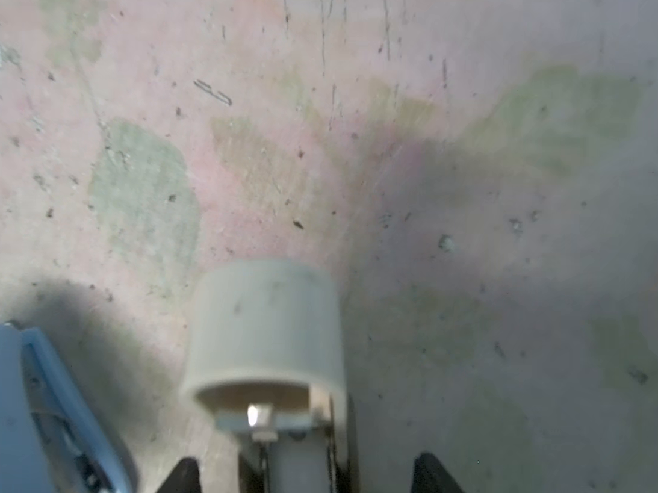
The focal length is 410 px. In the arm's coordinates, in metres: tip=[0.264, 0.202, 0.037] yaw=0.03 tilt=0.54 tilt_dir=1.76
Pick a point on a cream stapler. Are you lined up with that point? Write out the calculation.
Cream stapler: pixel (263, 330)
Where the gripper would land: (296, 477)
Offset right in the image ≈ 0.001 m
Offset up in the image ≈ 0.038 m
Image right, in the arm's axes = (cos(yaw), sin(yaw)) = (cos(0.03), sin(0.03)) = (1.000, 0.030)
Image up, in the arm's axes = (-sin(yaw), cos(yaw)) = (-0.030, 1.000)
Move = offset right · image right + offset up · image up = 0.001 · (1.000, 0.030) + 0.038 · (-0.030, 1.000) = (0.000, 0.038) m
Goal = tip + move = (0.264, 0.202) + (0.000, 0.038) = (0.264, 0.240) m
Length of the move = √(0.000² + 0.038²) = 0.038 m
Lined up (within 0.02 m)? 0.038 ≥ 0.02, so no
